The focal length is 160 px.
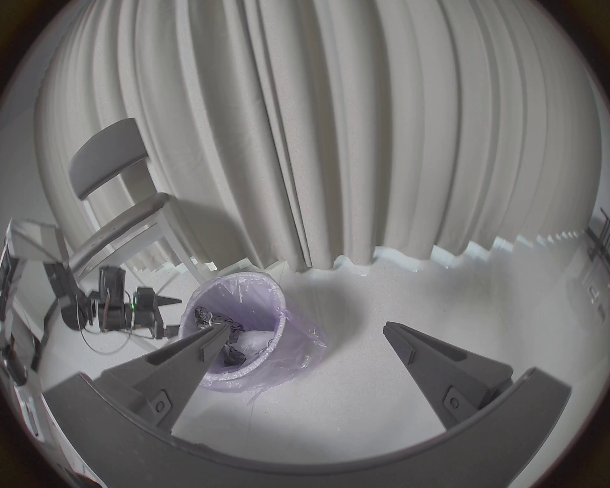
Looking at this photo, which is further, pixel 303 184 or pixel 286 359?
pixel 303 184

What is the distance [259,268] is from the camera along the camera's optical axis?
685 mm

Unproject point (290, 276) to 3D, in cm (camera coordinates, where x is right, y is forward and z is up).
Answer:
(-5.9, 65.9, -13.3)

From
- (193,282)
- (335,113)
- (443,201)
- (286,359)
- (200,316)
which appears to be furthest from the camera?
(193,282)

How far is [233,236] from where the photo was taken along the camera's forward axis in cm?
68.7

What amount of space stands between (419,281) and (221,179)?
780mm

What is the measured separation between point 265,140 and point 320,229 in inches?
11.69

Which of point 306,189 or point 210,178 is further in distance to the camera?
point 210,178

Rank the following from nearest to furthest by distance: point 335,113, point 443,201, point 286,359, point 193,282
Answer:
point 286,359
point 335,113
point 443,201
point 193,282

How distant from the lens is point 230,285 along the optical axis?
348 mm

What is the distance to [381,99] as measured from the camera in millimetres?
320

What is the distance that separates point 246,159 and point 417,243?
0.65 metres

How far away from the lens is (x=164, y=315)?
1.852ft

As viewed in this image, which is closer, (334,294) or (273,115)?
(273,115)

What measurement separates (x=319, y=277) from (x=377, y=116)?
55.4 centimetres

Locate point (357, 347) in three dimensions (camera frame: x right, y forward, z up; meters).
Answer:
(0.146, 0.395, -0.284)

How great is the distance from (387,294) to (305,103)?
1.982ft

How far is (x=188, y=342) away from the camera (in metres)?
0.06

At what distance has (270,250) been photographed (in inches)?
26.17

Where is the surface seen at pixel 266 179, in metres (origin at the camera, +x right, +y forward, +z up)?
(-0.108, 0.435, 0.178)

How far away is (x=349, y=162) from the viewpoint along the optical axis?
40.9 cm

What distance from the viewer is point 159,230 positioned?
347mm

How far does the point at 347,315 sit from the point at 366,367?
0.17 m
